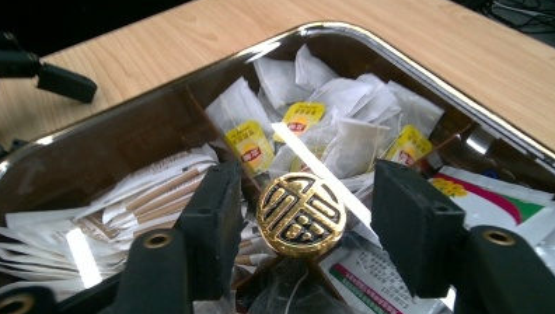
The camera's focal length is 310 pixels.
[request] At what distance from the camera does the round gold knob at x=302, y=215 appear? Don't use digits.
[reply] eleven centimetres
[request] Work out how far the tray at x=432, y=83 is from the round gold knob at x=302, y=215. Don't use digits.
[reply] thirteen centimetres
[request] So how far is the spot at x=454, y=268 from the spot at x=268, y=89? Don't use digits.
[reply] sixteen centimetres
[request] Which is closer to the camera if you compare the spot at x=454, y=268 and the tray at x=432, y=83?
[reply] the spot at x=454, y=268
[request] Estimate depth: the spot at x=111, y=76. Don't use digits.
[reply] thirty centimetres
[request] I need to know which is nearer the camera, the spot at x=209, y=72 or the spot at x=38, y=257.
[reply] the spot at x=38, y=257
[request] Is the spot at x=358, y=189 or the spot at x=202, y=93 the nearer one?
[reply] the spot at x=358, y=189
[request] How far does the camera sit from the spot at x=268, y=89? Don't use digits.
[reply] twenty centimetres
